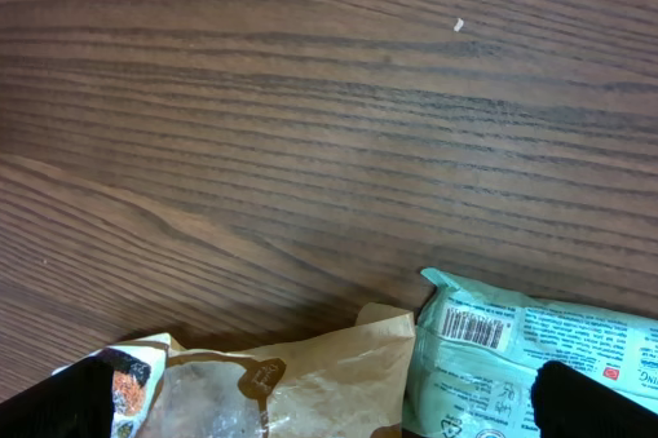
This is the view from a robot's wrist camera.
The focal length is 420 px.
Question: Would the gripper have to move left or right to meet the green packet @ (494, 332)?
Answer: right

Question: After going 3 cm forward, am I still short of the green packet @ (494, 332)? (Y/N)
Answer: Y

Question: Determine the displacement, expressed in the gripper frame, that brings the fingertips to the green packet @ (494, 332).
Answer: right: 6.9 cm; down: 4.4 cm; forward: 7.3 cm

